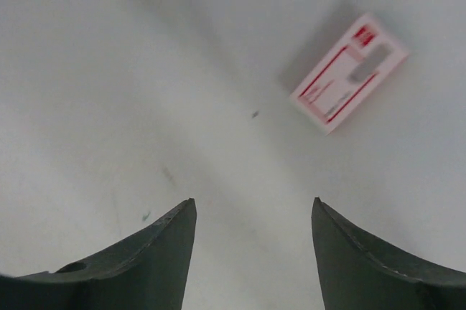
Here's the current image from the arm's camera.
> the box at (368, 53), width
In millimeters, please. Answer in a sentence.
The estimated width of the box at (368, 53) is 37 mm.
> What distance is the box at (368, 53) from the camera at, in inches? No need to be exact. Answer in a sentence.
In camera coordinates, the box at (368, 53) has a depth of 7 in.
